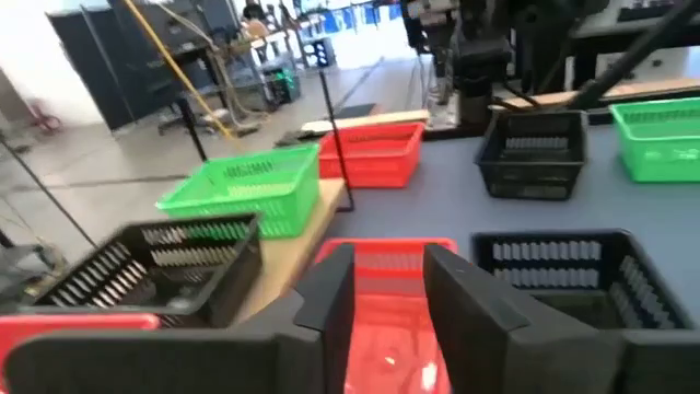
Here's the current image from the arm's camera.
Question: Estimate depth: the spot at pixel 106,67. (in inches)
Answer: 169.2 in

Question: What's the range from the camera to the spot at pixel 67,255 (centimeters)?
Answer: 226.3 cm

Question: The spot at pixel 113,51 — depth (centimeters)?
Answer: 422.2 cm

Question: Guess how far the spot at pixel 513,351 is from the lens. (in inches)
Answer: 2.2 in

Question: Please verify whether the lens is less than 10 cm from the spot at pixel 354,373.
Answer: no

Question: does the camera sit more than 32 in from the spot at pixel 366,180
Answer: no

